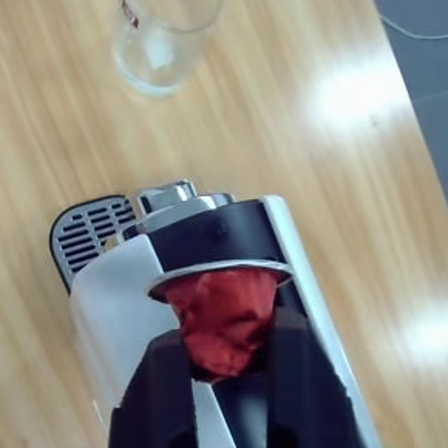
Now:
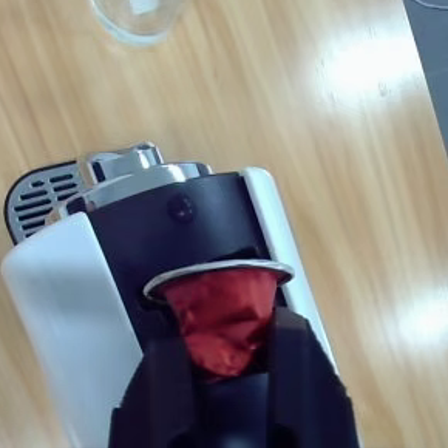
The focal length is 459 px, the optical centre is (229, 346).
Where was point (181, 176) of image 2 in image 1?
[213, 205]
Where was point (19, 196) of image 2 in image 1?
[61, 228]
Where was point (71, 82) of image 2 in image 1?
[101, 129]
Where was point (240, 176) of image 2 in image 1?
[260, 203]
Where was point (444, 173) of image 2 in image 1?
[435, 192]
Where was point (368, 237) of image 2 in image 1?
[369, 252]
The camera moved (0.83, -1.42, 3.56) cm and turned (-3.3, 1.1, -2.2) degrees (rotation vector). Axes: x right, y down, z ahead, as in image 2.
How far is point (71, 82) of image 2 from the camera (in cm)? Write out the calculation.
Same point in image 1: (101, 129)
Lens distortion: small
Without the rotation = (101, 129) rotated by (3.3, -1.1, 2.2) degrees = (97, 89)
Disparity in x = 97 - 71 = 26 px
Pixels from centre = 97 - 229 = -132 px
Depth = (focal length * move right - pixels from centre * move ahead) / disparity = (459 * 0.83 - (-132) * 3.56) / 26 = (380.97 - (-469.92)) / 26 = 850.89 / 26 = 32.7 cm
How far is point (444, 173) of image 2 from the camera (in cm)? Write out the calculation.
Same point in image 1: (435, 192)
Lens distortion: small
Without the rotation = (435, 192) rotated by (3.3, -1.1, 2.2) degrees = (435, 171)
Disparity in x = 435 - 444 = -9 px, too small to triangulate
Depth by eye ≈ 44.4 cm
